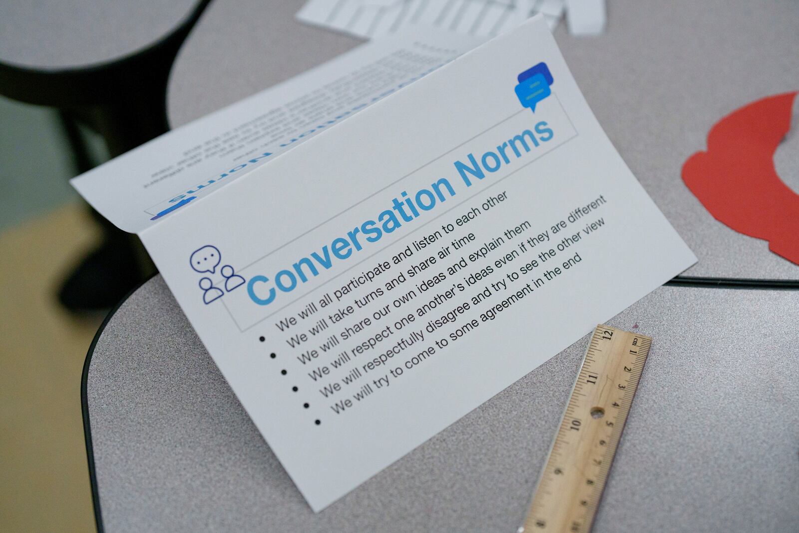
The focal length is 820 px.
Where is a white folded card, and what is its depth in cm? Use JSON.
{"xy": [411, 261], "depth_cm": 38.7}
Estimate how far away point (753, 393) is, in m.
0.38
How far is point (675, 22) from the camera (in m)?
0.53
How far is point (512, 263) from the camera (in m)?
0.40
